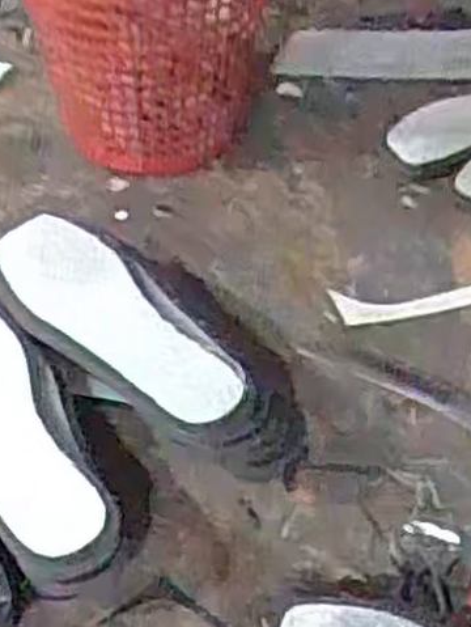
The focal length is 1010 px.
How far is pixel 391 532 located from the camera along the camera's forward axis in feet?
2.18

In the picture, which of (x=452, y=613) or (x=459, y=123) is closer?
(x=452, y=613)

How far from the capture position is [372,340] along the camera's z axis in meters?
0.81

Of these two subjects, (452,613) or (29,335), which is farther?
(29,335)

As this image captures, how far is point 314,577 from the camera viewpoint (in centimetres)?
63.2

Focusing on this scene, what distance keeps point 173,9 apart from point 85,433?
37.2cm

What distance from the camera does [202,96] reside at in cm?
94.5

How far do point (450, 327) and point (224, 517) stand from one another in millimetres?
262

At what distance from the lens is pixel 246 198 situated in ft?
3.12

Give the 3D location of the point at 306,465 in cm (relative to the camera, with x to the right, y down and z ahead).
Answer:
(5.1, 10.7, 70.6)

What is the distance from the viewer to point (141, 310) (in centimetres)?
68.4

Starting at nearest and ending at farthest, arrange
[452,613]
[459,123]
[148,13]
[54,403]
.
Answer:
[452,613] < [54,403] < [148,13] < [459,123]

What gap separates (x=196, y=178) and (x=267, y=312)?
0.20m

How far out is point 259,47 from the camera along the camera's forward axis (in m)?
0.96

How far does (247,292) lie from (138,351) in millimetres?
198

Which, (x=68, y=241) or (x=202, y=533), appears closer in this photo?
(x=202, y=533)

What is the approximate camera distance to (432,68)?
3.524 feet

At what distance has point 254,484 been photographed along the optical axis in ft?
2.27

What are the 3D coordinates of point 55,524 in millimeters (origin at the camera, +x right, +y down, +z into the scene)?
(-118, 138, 649)

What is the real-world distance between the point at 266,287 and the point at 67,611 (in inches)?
13.25

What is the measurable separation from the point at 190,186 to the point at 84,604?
453mm

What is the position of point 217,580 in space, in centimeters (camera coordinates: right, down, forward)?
(-1.1, 17.2, 63.5)

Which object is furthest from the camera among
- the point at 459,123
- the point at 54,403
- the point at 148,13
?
the point at 459,123
